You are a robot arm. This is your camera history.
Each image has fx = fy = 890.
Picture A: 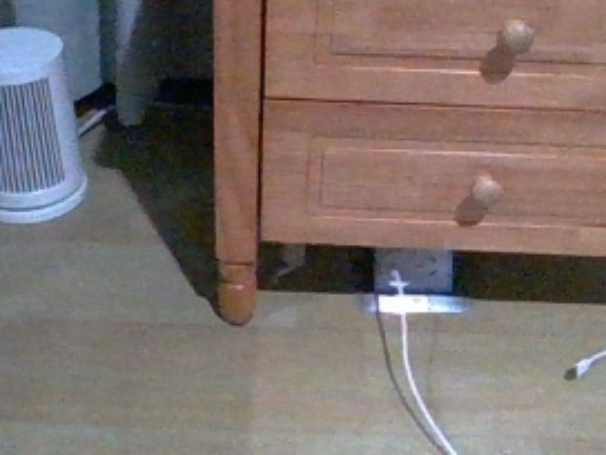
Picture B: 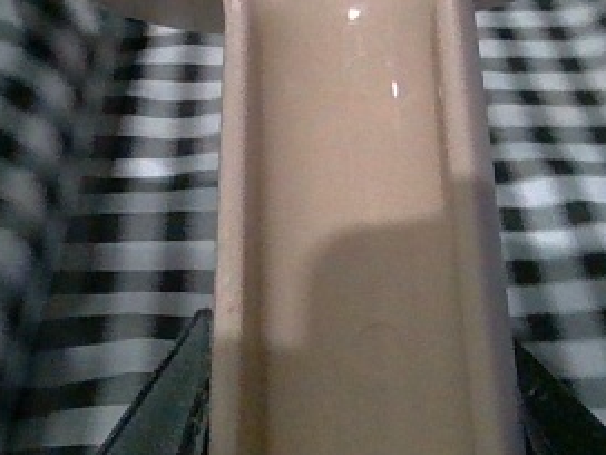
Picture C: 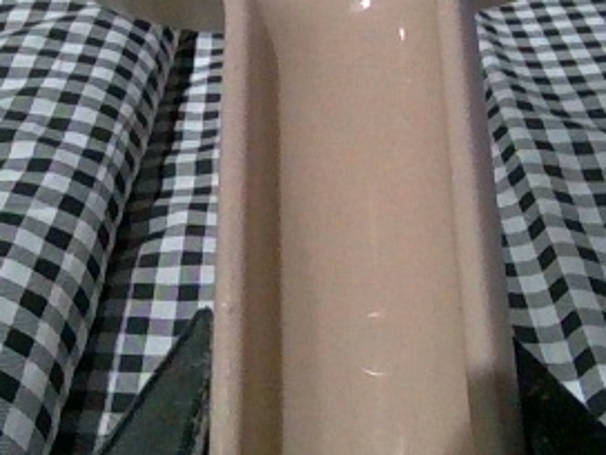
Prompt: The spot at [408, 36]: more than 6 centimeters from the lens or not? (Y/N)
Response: Y.

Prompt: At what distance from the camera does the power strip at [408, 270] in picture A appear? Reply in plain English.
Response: Around 92 centimeters.

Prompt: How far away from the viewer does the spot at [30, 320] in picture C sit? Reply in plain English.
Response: Looks like 33 centimeters.

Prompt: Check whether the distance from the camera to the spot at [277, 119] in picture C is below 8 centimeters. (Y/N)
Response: N.

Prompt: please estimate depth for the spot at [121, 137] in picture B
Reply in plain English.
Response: About 30 centimeters.

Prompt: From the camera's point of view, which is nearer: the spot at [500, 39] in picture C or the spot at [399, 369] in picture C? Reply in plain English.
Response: The spot at [399, 369] in picture C is closer to the camera.

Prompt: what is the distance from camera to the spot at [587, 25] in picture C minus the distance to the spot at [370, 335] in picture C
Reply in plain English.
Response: 51 centimeters behind.

